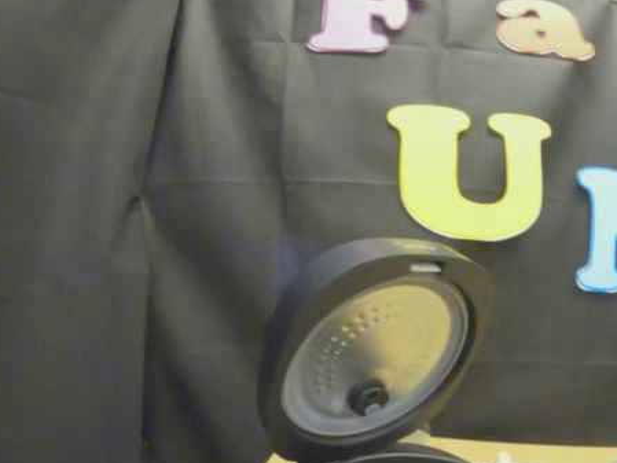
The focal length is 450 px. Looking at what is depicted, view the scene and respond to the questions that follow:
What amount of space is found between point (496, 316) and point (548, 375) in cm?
19.8

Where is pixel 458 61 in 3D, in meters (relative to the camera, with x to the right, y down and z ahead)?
(0.338, -0.482, 0.936)

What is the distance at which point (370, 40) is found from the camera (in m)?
0.984

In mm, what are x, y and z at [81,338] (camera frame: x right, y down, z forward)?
(-444, 211, 748)

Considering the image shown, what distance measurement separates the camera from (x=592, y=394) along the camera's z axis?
775 millimetres

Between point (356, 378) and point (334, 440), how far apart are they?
83mm

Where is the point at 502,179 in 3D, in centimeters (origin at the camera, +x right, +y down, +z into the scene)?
(41.1, -14.8, 88.5)

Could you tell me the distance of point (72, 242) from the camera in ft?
2.519

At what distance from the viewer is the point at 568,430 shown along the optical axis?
2.534ft

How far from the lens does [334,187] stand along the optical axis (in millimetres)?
942

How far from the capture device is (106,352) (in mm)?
796

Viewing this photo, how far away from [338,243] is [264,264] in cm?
16.5

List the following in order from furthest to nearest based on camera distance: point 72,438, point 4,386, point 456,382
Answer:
point 72,438 → point 4,386 → point 456,382

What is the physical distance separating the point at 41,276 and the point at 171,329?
12.89 inches

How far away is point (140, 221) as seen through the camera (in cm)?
94.6

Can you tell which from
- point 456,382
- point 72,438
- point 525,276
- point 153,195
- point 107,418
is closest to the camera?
point 456,382

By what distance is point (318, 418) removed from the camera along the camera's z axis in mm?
423

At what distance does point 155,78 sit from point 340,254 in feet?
2.904

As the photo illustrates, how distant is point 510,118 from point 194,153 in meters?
0.713

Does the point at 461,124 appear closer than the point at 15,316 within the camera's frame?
No

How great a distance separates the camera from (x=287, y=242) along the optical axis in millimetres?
940

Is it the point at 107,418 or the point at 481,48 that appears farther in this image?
the point at 481,48
